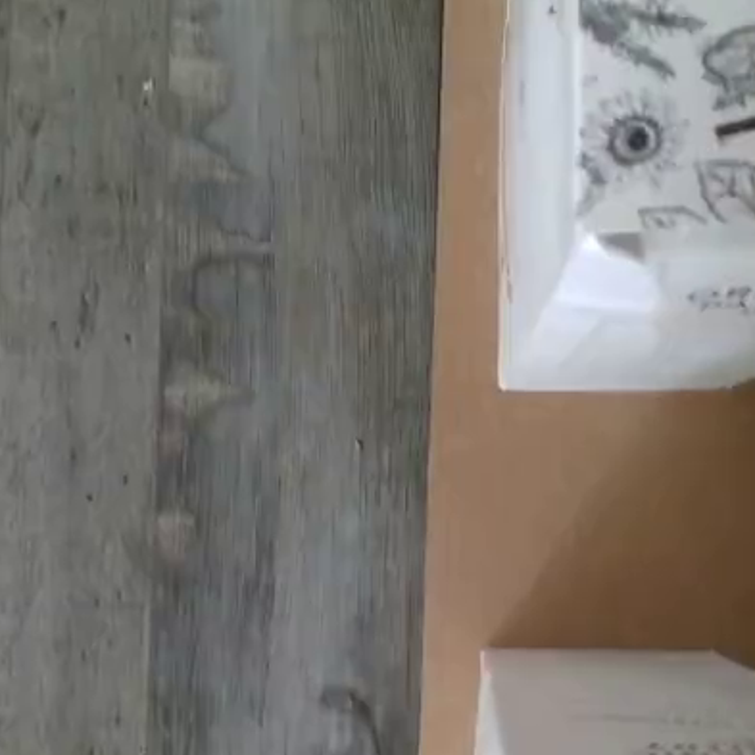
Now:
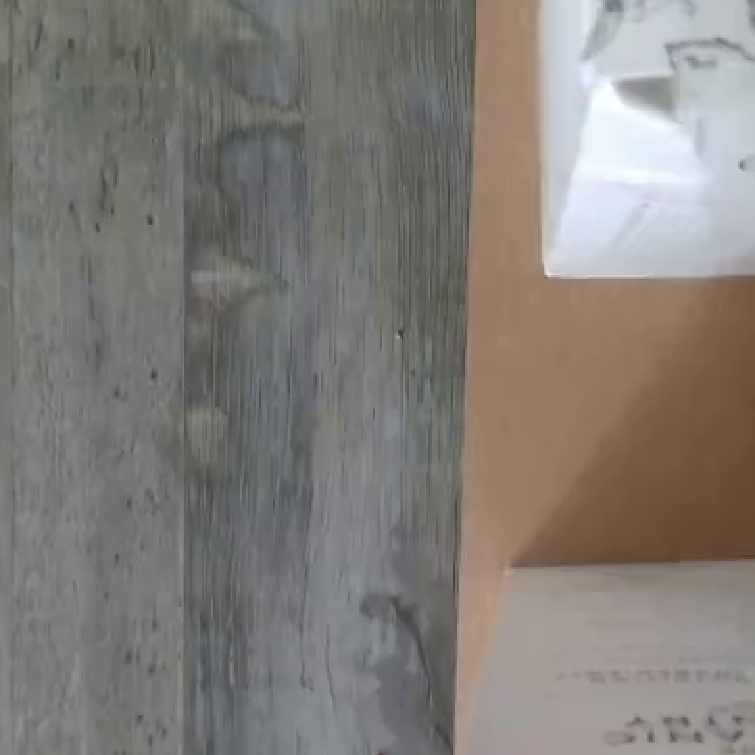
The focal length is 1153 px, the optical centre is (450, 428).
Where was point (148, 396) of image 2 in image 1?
[120, 500]
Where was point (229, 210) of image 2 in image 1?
[202, 329]
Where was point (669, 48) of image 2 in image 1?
[641, 212]
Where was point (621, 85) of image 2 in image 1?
[602, 237]
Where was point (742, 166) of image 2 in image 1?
[690, 297]
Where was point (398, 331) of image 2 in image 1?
[357, 438]
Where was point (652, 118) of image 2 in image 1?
[624, 261]
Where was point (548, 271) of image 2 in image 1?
[502, 385]
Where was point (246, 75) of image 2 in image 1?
[221, 209]
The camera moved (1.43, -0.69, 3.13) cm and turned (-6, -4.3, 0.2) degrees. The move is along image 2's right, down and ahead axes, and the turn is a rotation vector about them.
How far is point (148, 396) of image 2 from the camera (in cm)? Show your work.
Match in image 1: (120, 500)
Lens distortion: small
Without the rotation = (120, 500) rotated by (6, 4.3, -0.2) degrees = (212, 380)
Shift in x = 212 - 148 = 64 px
Pixels from centre = 212 - 450 = -238 px
Depth = (focal length * move right - pixels from centre * move ahead) / shift = (1153 * 1.43 - (-238) * 3.13) / 64 = (1648.79 - (-744.94)) / 64 = 2393.73 / 64 = 37.4 cm
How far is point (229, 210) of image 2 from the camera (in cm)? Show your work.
Match in image 1: (202, 329)
Lens distortion: small
Without the rotation = (202, 329) rotated by (6, 4.3, -0.2) degrees = (288, 209)
Shift in x = 288 - 229 = 59 px
Pixels from centre = 288 - 450 = -162 px
Depth = (focal length * move right - pixels from centre * move ahead) / shift = (1153 * 1.43 - (-162) * 3.13) / 59 = (1648.79 - (-507.06)) / 59 = 2155.85 / 59 = 36.5 cm
